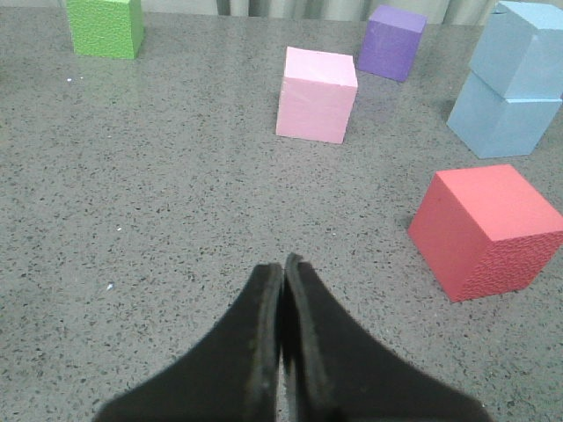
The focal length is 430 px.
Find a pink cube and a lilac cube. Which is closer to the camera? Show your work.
Pink cube: at (486, 232), depth ≈ 24.7 cm
Lilac cube: at (393, 31), depth ≈ 47.8 cm
Compare the depths: 24.7 < 47.8
Answer: pink cube
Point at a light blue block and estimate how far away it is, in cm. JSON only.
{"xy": [497, 127], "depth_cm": 38.7}
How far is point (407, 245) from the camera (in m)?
0.312
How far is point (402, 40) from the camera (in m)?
0.480
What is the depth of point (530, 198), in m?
0.275
